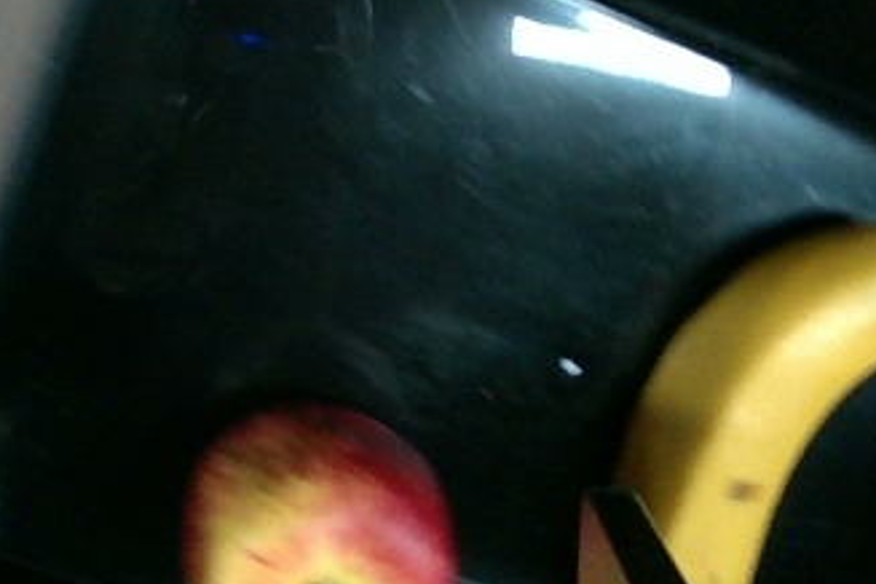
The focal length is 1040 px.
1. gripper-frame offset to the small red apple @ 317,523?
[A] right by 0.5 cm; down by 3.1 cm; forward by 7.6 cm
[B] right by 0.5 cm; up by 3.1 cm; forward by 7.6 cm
A
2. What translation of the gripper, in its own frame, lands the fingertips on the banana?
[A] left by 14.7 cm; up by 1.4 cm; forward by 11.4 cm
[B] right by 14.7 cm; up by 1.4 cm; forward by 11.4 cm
B
